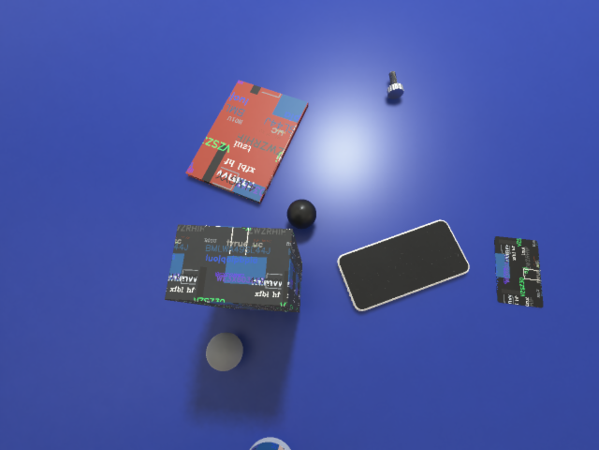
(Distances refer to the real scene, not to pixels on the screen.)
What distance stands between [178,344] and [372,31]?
0.57 m

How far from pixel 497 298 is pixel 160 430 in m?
0.44

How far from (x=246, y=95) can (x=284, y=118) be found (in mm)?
77

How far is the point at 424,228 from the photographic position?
0.41 m

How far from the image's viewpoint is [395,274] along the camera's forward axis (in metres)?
0.40

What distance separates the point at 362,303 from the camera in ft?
1.28

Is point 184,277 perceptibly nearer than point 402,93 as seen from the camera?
Yes

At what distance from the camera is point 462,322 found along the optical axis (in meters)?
0.39

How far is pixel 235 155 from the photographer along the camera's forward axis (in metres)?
0.46

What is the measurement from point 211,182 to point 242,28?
0.30m

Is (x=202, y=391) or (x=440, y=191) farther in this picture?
(x=440, y=191)

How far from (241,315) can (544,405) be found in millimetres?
367

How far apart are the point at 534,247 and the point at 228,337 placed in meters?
0.40

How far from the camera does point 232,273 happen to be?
25.3 centimetres

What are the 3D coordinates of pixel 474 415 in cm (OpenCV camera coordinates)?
(20.0, 21.7, 35.6)

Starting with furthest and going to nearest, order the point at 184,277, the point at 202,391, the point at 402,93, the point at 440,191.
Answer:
the point at 402,93
the point at 440,191
the point at 202,391
the point at 184,277

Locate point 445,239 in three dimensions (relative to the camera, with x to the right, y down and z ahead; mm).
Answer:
(191, 19, 409)

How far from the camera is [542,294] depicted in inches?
15.31

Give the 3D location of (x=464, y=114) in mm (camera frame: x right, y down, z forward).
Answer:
(248, -165, 470)

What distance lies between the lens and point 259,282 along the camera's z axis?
25.0 cm

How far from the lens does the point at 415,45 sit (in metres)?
0.51

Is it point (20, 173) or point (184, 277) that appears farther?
point (20, 173)

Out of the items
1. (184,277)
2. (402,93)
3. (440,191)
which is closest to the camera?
(184,277)
